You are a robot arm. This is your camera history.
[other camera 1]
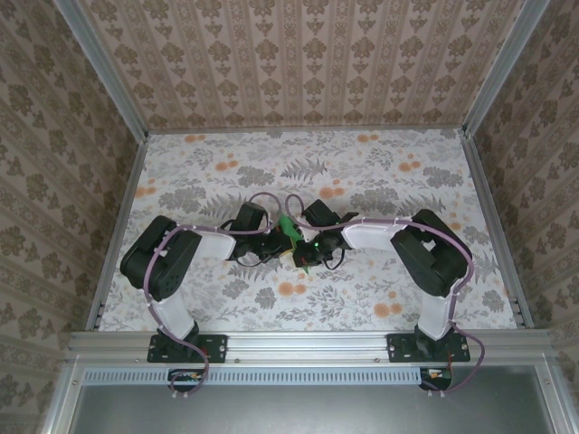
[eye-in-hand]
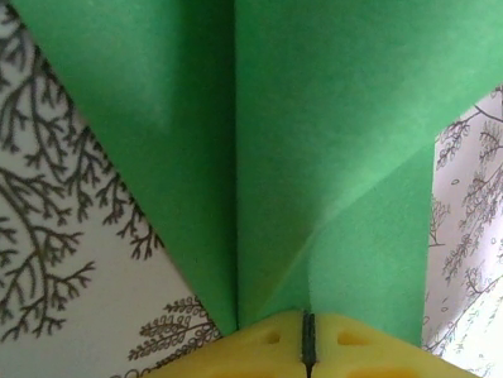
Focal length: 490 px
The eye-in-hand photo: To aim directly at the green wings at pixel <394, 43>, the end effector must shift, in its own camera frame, up.
